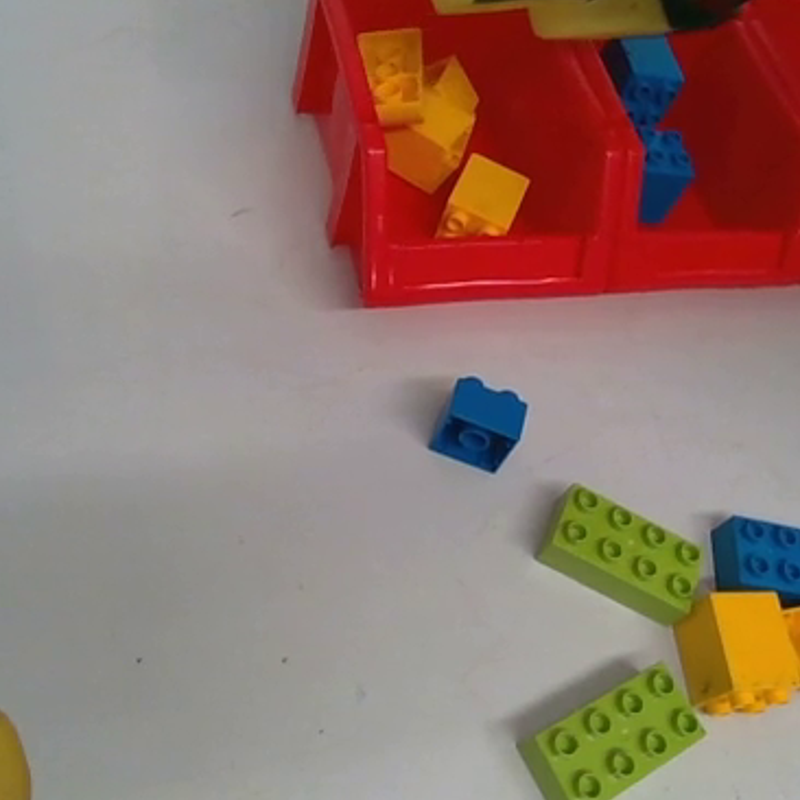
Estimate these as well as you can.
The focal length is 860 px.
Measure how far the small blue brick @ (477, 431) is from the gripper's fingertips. Roughly 26.1 centimetres.
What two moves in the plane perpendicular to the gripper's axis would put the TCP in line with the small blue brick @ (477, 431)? Right by 1.3 centimetres, then down by 8.0 centimetres.
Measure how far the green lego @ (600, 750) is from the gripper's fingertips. Roughly 23.5 centimetres.
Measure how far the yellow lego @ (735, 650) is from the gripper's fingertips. Roughly 26.8 centimetres.
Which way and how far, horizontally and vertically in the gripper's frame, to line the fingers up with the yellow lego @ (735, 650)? Right by 11.2 centimetres, then down by 14.8 centimetres.
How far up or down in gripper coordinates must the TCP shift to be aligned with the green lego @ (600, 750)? Down by 16.4 centimetres.
